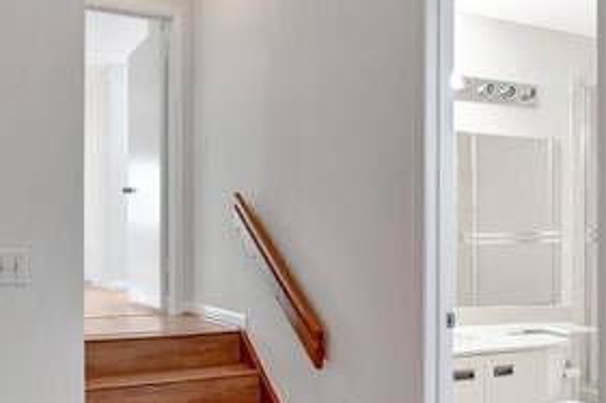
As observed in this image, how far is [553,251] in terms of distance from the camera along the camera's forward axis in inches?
147

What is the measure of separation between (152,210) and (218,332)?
4.33 feet

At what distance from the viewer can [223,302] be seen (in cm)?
360

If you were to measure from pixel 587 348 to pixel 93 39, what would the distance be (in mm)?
4433

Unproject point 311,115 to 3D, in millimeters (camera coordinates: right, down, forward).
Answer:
(23, -370, 2822)

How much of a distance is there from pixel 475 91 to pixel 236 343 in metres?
1.86

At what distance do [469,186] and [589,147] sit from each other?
2.76ft

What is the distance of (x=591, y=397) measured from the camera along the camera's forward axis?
3.73 metres

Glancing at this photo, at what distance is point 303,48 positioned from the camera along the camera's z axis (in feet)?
9.59

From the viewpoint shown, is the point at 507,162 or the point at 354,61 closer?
the point at 354,61

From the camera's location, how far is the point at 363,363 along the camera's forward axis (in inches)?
94.6

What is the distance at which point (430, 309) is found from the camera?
83.3 inches

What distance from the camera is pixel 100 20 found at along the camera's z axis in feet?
16.2

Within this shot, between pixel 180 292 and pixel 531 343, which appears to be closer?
pixel 531 343

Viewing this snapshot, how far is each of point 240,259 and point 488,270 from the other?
134 cm

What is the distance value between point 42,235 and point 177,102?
219cm

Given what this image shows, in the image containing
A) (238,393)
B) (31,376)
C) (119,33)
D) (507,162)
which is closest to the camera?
(31,376)

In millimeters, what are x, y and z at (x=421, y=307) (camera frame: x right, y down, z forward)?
(384, 359, 2122)

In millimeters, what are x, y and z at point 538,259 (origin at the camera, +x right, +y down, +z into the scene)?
(1293, 341, 3656)

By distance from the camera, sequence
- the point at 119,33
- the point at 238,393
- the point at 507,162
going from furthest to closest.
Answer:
the point at 119,33 > the point at 507,162 > the point at 238,393

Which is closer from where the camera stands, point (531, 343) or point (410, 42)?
point (410, 42)

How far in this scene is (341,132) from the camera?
261 centimetres

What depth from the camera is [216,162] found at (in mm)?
3784
